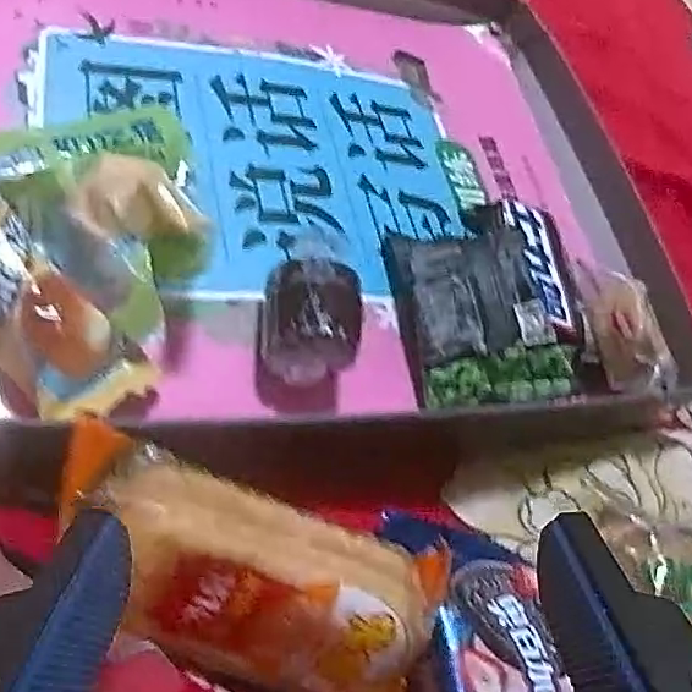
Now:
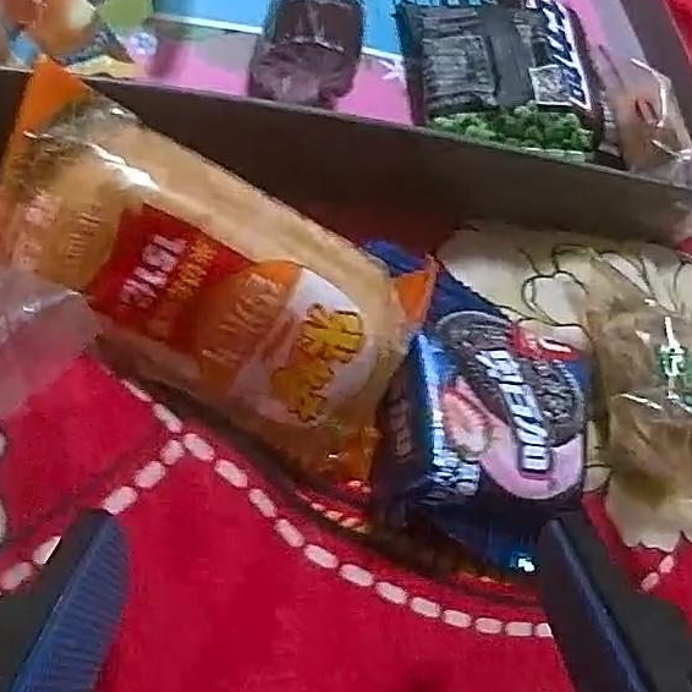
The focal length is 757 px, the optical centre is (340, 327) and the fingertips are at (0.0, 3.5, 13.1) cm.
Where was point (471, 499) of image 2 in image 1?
out of view
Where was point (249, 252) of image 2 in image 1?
[293, 580]
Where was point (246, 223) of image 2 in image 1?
[284, 548]
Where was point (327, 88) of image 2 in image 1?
[333, 367]
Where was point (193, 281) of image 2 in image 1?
[245, 606]
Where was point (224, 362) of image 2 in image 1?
[274, 655]
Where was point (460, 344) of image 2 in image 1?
[473, 599]
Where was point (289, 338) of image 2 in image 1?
[331, 638]
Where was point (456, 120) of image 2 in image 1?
[451, 370]
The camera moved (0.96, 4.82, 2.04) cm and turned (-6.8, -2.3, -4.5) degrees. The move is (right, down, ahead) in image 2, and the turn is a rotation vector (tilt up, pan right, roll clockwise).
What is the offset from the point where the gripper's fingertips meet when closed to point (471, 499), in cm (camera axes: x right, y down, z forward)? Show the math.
Same point in image 1: out of view, so can't triangulate
Depth ≈ 15.4 cm
Right of the camera = (x - centre x) · depth / focal length = (471 - 340) · 15.4 / 757 = 2.7 cm
Down from the camera = (y - centre y) · depth / focal length = (499 - 327) · 15.4 / 757 = 3.5 cm
Offset = (right, down, depth) - fingertips = (2.7, 3.5, 15.4) - (0.0, 3.5, 13.1) = (2.7, 0.0, 2.3) cm
Between the fingers? no
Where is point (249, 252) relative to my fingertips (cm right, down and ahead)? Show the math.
Same point in image 1: (293, 580)
Lens distortion: small
With the camera's turn undone = (293, 580) rotated by (6.8, 2.3, 4.5) degrees = (309, 480)
Shift in y = 480 - 252 = 228 px
Pixels from centre = 480 - 327 = 153 px
Depth = (focal length · move down - pixels from centre · move ahead) / shift = (757 · 4.82 - 153 · 2.04) / 228 = (3648.74 - 312.12) / 228 = 3336.62 / 228 = 14.6 cm
Right of the camera = (x - centre x) · depth / focal length = (249 - 340) · 14.6 / 757 = -1.8 cm
Down from the camera = (y - centre y) · depth / focal length = (252 - 327) · 14.6 / 757 = -1.4 cm
Offset = (right, down, depth) - fingertips = (-1.8, -1.4, 14.6) - (0.0, 3.5, 13.1) = (-1.8, -4.9, 1.5) cm
Between the fingers? no
